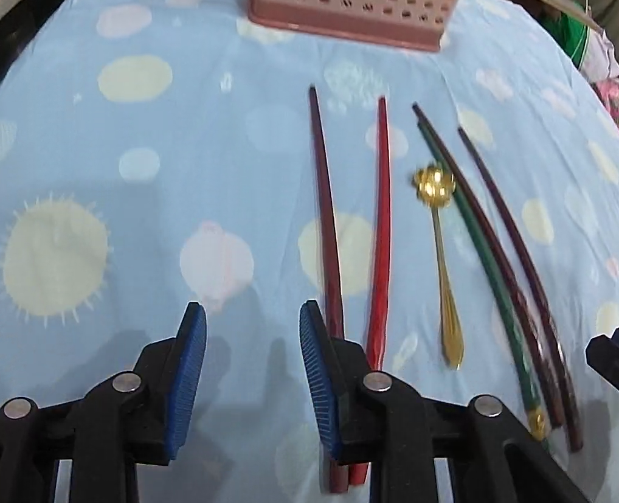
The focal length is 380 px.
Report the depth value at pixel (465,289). 0.194 m
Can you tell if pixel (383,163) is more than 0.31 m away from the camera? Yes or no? No
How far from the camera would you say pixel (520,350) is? 0.182 m
